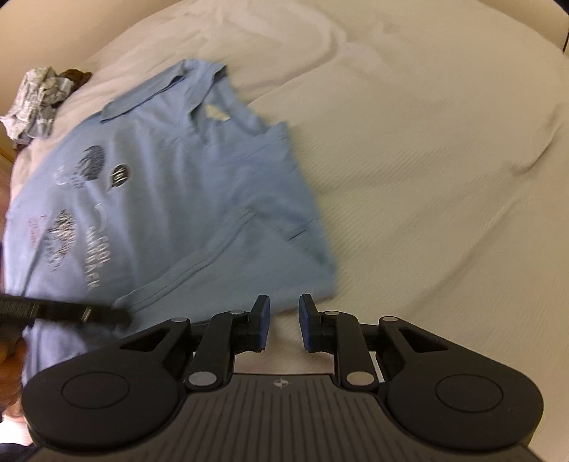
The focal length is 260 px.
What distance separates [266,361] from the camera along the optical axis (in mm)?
179

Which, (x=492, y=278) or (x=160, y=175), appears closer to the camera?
(x=492, y=278)

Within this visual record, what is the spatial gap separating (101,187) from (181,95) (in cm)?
17.3

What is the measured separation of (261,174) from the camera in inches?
9.27

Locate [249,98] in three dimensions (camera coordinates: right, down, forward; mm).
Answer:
(-38, -179, 294)

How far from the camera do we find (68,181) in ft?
0.968

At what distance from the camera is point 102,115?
35.1cm

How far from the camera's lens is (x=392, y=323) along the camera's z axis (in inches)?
3.41

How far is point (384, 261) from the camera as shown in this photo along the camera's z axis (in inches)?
7.38

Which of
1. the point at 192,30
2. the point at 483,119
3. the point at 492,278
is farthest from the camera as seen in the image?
the point at 192,30

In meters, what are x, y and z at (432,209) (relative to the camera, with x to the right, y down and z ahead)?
(0.124, -0.028, 0.193)

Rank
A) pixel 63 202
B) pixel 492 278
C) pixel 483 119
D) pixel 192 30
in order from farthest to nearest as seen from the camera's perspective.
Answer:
1. pixel 192 30
2. pixel 63 202
3. pixel 483 119
4. pixel 492 278

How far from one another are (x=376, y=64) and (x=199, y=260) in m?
0.324

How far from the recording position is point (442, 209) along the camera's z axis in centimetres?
19.0

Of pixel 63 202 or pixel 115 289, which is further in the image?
pixel 63 202

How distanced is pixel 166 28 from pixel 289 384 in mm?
802

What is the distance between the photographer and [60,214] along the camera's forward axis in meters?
0.274

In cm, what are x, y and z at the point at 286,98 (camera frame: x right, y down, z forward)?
(0.8, -16.9, 27.9)

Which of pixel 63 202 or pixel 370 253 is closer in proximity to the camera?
pixel 370 253

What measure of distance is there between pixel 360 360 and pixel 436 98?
309 mm

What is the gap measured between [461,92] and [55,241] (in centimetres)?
54.7

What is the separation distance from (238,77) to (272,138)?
6.25 inches

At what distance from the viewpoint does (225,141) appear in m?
0.269
